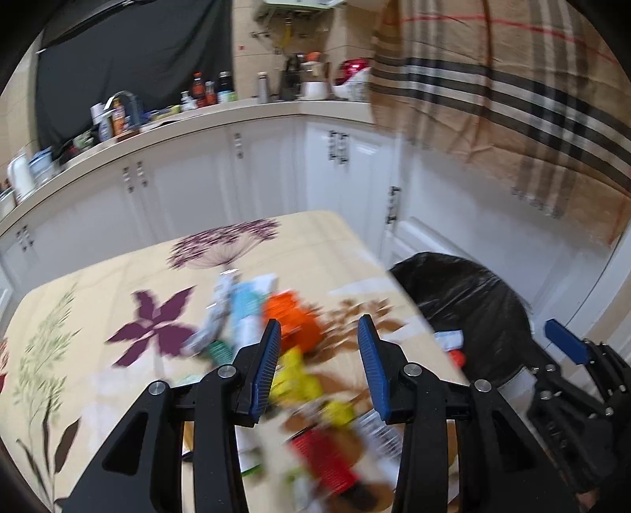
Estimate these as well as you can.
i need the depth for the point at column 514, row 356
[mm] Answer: I'd estimate 275 mm.
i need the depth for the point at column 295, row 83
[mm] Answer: I'd estimate 1079 mm.
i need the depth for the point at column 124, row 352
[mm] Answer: I'd estimate 181 mm.
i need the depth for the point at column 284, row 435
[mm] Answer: I'd estimate 142 mm.
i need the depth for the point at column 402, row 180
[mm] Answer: I'd estimate 609 mm.
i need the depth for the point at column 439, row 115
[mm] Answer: I'd estimate 366 mm.
